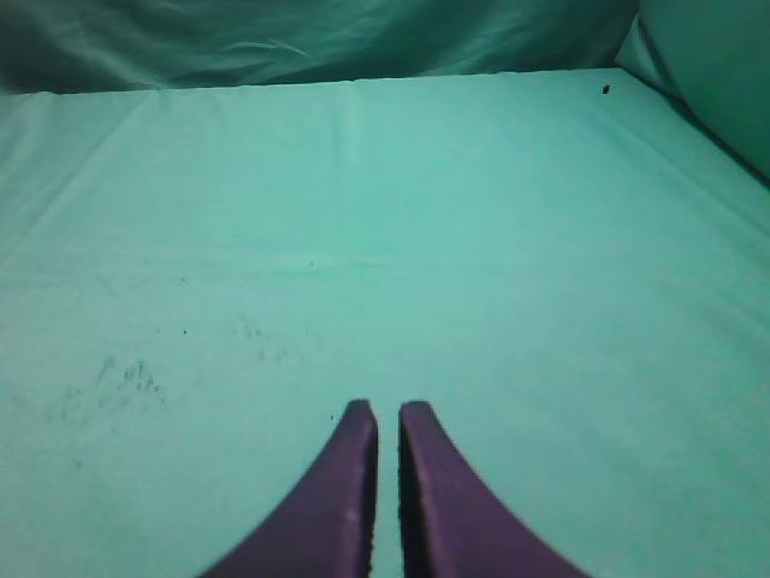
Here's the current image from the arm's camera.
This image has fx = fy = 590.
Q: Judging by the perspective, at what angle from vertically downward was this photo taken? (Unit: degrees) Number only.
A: 51
